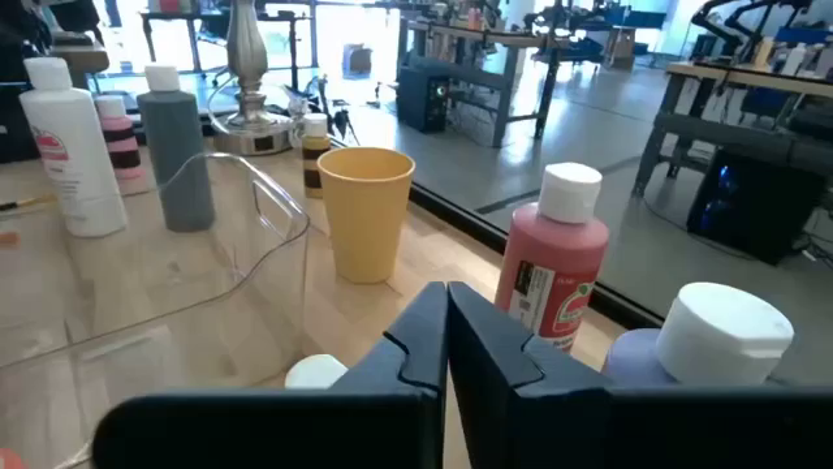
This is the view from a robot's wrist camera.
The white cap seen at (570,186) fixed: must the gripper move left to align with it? No.
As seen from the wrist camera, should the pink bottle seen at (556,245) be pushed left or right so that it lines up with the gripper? Left.
